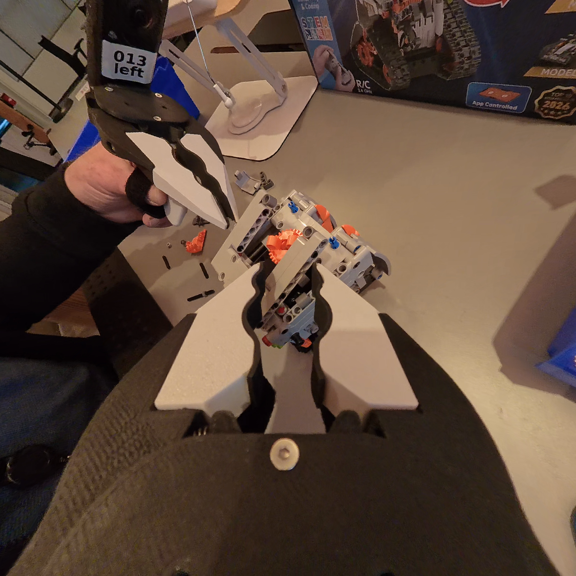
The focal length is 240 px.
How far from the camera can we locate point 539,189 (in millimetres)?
206

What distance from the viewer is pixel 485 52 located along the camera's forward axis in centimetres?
20.8

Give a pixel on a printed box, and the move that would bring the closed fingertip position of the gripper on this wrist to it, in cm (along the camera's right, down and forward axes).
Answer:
(436, 46), offset (13.9, -21.2, 7.5)

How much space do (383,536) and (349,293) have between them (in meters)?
0.076

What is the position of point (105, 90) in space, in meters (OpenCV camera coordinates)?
(-0.148, -0.160, 0.196)

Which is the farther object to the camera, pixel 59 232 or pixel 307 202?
pixel 59 232

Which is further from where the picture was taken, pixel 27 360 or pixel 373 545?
pixel 27 360

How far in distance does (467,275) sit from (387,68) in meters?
0.255

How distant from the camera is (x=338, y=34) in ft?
0.930

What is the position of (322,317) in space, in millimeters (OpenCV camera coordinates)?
(14, 12, 102)

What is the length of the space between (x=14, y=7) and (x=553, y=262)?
732.0 cm

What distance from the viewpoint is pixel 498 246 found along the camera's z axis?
206 mm

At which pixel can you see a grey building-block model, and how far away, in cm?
(311, 249), 14.2 cm

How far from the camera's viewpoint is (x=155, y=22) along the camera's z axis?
0.178m

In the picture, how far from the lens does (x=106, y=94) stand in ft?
0.635

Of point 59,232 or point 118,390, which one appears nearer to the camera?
point 118,390

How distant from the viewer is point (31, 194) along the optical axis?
256 mm

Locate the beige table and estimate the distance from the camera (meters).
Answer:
(436, 218), 0.235 meters

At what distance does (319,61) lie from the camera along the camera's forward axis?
335 millimetres

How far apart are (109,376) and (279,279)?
330 mm
